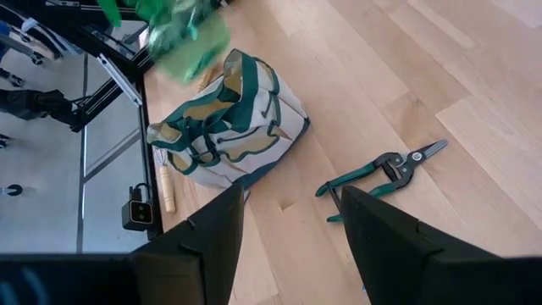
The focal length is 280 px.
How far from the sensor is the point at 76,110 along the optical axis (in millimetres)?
797

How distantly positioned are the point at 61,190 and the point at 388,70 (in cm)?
298.9

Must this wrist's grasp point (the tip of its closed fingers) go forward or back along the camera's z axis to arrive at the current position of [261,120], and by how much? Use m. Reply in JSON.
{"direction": "forward", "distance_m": 0.217}

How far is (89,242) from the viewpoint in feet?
6.613

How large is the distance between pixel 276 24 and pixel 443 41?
303 mm

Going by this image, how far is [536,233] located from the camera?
0.256 metres

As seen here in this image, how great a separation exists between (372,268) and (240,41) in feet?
1.887

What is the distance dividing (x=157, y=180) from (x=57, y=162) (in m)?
2.890

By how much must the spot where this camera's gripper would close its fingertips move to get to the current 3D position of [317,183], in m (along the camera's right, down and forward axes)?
(0.056, 0.027, 0.274)

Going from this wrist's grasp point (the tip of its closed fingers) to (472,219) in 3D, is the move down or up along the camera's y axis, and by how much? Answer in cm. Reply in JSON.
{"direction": "down", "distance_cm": 5.2}

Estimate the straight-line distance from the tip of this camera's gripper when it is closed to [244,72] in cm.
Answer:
23.4

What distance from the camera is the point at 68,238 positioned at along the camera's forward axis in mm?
2173

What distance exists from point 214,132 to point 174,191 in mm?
248

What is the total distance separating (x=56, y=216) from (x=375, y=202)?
9.929 feet

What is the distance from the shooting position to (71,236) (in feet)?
7.070

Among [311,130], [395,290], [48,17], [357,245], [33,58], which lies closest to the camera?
[395,290]

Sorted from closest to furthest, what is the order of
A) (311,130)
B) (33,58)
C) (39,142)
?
(311,130), (39,142), (33,58)

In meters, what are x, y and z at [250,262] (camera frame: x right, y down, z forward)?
(-0.028, 0.159, 0.391)

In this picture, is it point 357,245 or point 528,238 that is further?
point 528,238

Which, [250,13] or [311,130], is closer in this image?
[311,130]

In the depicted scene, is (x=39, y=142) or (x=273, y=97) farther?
(x=39, y=142)

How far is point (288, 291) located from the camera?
35.1 cm

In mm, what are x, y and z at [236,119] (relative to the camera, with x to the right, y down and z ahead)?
(-38, -37, 319)

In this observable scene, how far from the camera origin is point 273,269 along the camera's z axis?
1.216 feet

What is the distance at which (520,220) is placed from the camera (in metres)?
0.264

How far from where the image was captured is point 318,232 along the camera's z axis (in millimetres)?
359

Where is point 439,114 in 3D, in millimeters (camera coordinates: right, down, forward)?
(208, -44, 335)
